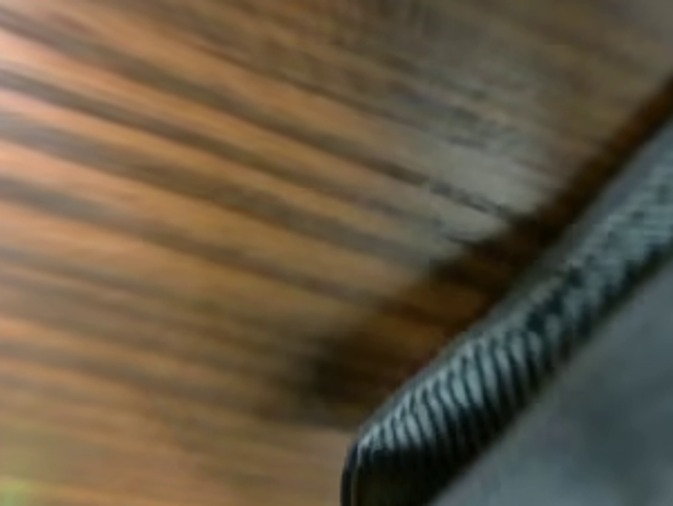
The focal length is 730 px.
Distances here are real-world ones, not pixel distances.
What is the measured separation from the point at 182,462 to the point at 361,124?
72mm

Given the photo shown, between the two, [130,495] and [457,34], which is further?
[130,495]

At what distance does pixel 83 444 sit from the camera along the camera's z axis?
0.347 feet

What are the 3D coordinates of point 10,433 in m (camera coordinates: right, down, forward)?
(-0.044, 0.025, 0.103)

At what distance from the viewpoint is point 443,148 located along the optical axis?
0.06 m

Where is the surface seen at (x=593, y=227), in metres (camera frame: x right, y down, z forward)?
(0.025, -0.003, 0.069)

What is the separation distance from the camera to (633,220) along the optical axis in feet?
0.22

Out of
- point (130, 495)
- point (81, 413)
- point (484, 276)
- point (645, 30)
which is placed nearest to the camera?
point (645, 30)

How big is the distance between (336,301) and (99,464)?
55 mm

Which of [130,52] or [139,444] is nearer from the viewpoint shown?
[130,52]

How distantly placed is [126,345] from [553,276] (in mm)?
48

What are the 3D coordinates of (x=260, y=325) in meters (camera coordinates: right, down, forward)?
(-0.008, 0.008, 0.082)

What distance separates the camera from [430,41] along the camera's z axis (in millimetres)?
53

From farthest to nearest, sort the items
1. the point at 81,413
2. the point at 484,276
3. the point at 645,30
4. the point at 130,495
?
the point at 130,495
the point at 81,413
the point at 484,276
the point at 645,30

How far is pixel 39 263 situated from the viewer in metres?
0.07

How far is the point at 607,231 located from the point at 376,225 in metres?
0.02

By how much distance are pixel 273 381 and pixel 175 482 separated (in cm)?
3.8

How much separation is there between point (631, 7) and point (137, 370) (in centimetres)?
6.7

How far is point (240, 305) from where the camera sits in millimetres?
79

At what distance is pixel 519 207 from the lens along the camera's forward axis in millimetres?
67

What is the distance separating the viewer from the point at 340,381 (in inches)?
3.65

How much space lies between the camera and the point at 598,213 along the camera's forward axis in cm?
6.7
